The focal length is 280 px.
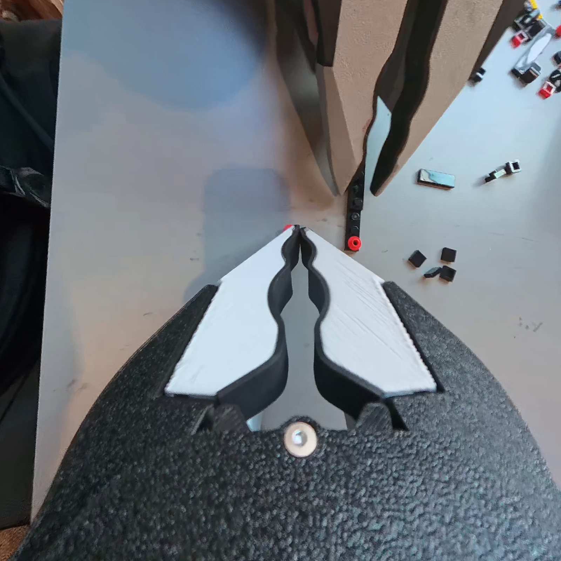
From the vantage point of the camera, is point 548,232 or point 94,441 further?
point 548,232

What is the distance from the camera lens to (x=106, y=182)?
156 mm

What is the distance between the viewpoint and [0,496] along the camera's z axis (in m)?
0.228

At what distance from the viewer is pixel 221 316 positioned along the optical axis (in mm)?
86

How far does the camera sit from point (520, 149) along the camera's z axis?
0.172 metres

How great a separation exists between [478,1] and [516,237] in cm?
13.7

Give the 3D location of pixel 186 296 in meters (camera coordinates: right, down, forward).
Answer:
(-0.049, 0.007, 0.158)

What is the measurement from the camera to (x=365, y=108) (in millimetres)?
111

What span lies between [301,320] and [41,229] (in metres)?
0.191

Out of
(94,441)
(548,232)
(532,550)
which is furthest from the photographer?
(548,232)

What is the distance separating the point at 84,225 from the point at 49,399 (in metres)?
0.087

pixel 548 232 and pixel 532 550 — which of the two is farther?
pixel 548 232

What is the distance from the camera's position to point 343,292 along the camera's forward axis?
0.301 feet

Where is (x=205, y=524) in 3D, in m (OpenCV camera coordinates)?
(-0.010, 0.036, 0.046)

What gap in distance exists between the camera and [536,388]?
0.554ft

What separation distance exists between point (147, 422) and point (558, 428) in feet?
0.772

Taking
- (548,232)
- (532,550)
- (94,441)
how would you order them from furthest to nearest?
1. (548,232)
2. (94,441)
3. (532,550)

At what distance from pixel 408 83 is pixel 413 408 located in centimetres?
13.4

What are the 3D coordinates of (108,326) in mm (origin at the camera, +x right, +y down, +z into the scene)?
(-86, 22, 155)

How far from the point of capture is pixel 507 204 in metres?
0.170

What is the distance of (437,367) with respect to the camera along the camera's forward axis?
68 mm
